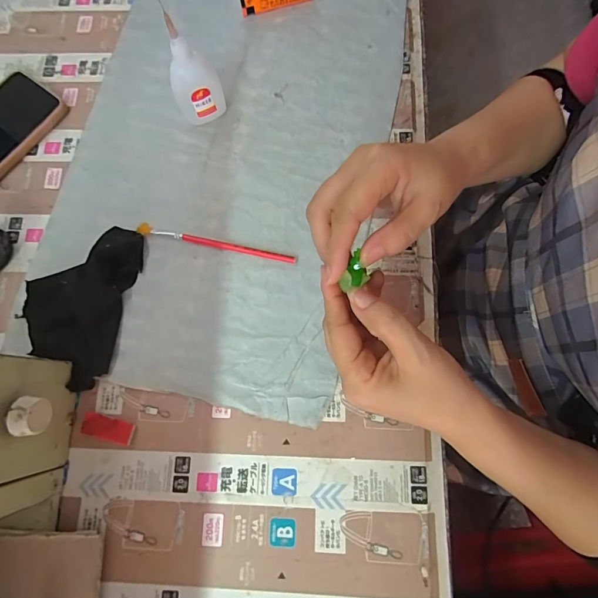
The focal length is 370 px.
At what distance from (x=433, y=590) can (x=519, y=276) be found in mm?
268

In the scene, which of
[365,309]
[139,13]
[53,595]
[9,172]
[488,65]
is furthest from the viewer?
[488,65]

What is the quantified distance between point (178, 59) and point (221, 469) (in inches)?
13.50

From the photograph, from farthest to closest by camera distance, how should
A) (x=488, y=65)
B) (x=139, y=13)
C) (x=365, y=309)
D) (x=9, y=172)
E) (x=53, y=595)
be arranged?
(x=488, y=65), (x=139, y=13), (x=9, y=172), (x=53, y=595), (x=365, y=309)

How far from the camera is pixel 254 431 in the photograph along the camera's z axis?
0.312m

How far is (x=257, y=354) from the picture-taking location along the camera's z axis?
1.066 feet

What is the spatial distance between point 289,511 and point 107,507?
14.8cm

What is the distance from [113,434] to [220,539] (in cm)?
12.2

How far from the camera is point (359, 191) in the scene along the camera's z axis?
0.689ft

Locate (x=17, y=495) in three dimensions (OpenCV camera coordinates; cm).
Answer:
(-19.9, 13.9, 26.3)

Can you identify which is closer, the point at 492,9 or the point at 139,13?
the point at 139,13

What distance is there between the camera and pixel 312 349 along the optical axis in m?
0.323

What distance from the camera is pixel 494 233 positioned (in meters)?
0.415

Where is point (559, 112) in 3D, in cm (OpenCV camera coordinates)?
(20.9, -14.9, 29.9)

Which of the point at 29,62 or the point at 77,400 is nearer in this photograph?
the point at 77,400

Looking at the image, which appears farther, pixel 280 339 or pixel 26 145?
pixel 26 145

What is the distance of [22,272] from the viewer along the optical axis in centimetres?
35.4

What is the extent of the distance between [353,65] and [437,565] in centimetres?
46.0

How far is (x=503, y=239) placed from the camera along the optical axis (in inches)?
15.87

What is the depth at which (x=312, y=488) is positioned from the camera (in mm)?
298

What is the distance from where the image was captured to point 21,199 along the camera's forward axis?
0.372 metres

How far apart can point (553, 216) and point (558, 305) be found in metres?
0.064

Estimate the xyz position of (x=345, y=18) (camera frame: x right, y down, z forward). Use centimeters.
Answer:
(5.0, -30.4, 40.4)
